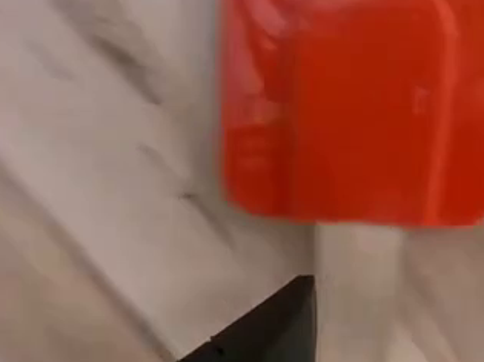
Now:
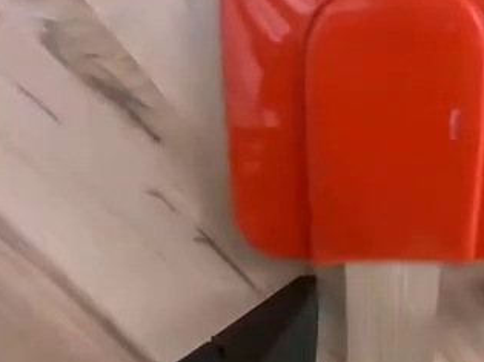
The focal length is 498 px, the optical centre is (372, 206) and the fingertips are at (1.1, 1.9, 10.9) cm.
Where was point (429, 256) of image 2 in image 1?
[390, 219]
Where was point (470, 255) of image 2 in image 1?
[429, 221]
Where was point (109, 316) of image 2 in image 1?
[99, 268]
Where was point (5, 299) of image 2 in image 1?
[2, 246]
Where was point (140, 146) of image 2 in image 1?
[138, 105]
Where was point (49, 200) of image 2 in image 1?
[49, 150]
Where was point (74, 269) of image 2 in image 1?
[68, 219]
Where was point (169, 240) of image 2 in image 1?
[158, 195]
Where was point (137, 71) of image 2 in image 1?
[141, 37]
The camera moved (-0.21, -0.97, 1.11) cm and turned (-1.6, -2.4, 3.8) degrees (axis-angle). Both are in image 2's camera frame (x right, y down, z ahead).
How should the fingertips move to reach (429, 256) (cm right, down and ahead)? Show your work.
In image 1: (390, 219)
Lens distortion: small
Corrected for the turn = (390, 219) rotated by (1.6, 2.4, -3.8) degrees = (411, 203)
Parallax in y = 203 - 256 = -53 px
Pixels from centre = 203 - 206 = -3 px
Depth = (focal length * move down - pixels from centre * move ahead) / parallax = (498 * (-0.97) - (-3) * 1.11) / (-53) = (-483.06 - (-3.33)) / (-53) = -479.73 / (-53) = 9.1 cm
Right of the camera = (x - centre x) * depth / focal length = (429 - 372) * 9.1 / 498 = 1.0 cm
Down from the camera = (y - centre y) * depth / focal length = (256 - 206) * 9.1 / 498 = 0.9 cm
Offset = (right, down, depth) - fingertips = (1.0, 0.9, 9.1) - (1.1, 1.9, 10.9) = (-0.1, -1.0, -1.8) cm
Between the fingers? maybe
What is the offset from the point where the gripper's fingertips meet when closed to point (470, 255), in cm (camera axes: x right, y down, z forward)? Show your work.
In image 1: (429, 221)
Lens distortion: small
Corrected for the turn = (429, 221) rotated by (1.6, 2.4, -3.8) degrees = (451, 203)
Parallax in y = 203 - 255 = -52 px
Pixels from centre = 203 - 206 = -3 px
Depth = (focal length * move down - pixels from centre * move ahead) / parallax = (498 * (-0.97) - (-3) * 1.11) / (-52) = (-483.06 - (-3.33)) / (-52) = -479.73 / (-52) = 9.2 cm
Right of the camera = (x - centre x) * depth / focal length = (470 - 372) * 9.2 / 498 = 1.8 cm
Down from the camera = (y - centre y) * depth / focal length = (255 - 206) * 9.2 / 498 = 0.9 cm
Offset = (right, down, depth) - fingertips = (1.8, 0.9, 9.2) - (1.1, 1.9, 10.9) = (0.7, -1.0, -1.7) cm
Between the fingers? maybe
